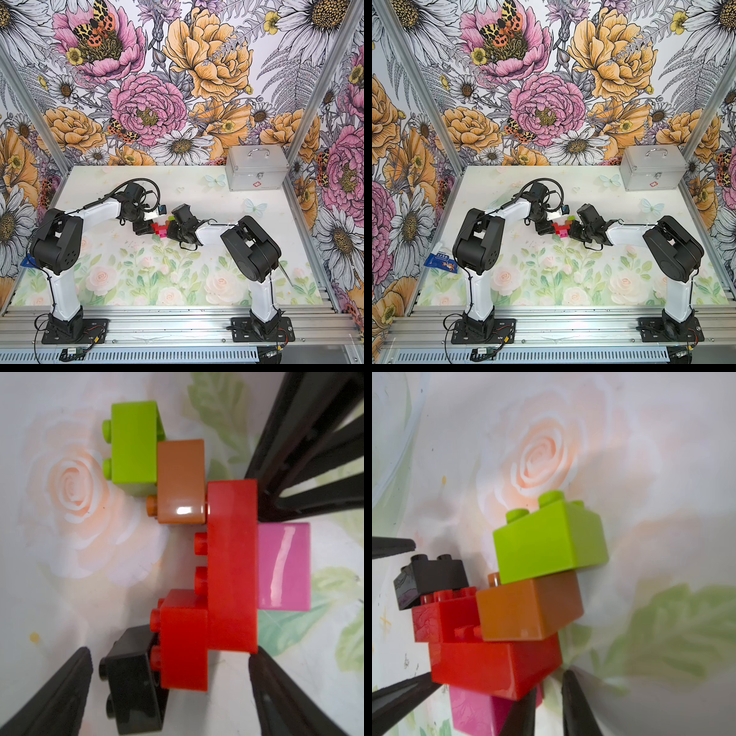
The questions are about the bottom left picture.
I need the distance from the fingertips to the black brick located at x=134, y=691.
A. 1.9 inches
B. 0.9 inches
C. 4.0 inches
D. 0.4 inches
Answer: B
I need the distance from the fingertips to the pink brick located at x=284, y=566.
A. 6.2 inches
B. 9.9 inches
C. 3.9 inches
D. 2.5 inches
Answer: D
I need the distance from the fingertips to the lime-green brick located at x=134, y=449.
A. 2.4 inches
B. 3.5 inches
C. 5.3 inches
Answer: B
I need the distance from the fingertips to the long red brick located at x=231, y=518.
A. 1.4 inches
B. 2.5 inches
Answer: B
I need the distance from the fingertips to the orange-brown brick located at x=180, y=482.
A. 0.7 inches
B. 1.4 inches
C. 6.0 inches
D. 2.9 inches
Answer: D
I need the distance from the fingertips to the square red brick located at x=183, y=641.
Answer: 0.4 inches
